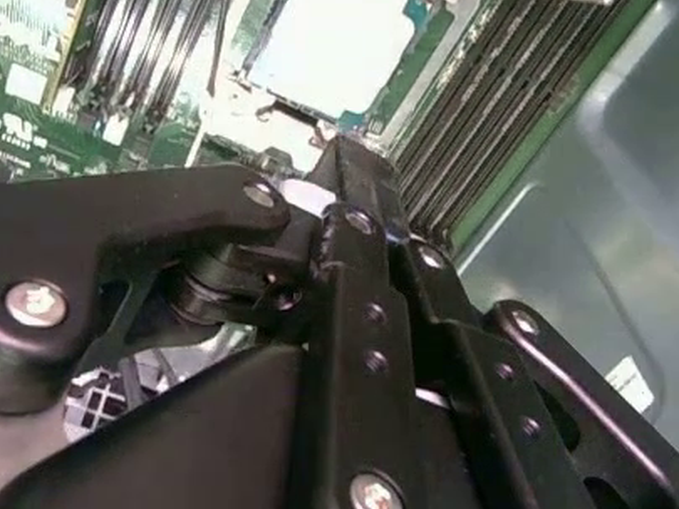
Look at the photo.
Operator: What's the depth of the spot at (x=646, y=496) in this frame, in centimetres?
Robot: 9.8cm
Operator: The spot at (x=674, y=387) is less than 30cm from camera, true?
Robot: yep
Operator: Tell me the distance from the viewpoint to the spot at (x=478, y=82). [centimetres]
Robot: 24.6cm
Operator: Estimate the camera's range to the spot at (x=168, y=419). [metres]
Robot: 0.069m
